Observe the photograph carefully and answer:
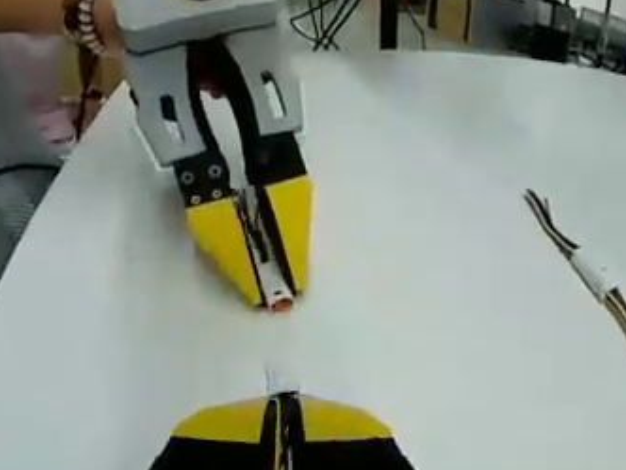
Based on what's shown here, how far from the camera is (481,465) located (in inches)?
4.42

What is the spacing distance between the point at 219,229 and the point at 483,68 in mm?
524

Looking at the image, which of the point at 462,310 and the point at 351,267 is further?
the point at 351,267

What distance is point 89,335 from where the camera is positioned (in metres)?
0.15

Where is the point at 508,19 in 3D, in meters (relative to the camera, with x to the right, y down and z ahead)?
(2.362, -2.482, 3.793)

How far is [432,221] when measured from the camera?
0.721 feet

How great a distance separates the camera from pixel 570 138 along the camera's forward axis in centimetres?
33.2

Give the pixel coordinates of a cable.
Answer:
(606,295)

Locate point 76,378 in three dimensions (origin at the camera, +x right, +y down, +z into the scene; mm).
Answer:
(-95, 60, 134)

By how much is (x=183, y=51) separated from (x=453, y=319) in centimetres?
17.4

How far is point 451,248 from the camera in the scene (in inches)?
7.97

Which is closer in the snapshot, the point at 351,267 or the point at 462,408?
the point at 462,408

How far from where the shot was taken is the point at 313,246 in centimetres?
20.3

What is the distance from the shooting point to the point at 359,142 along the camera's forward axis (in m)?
0.30

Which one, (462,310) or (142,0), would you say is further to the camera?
(462,310)

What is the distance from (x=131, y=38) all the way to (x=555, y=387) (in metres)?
0.23

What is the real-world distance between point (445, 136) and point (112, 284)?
27.1 cm

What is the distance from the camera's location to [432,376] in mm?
143
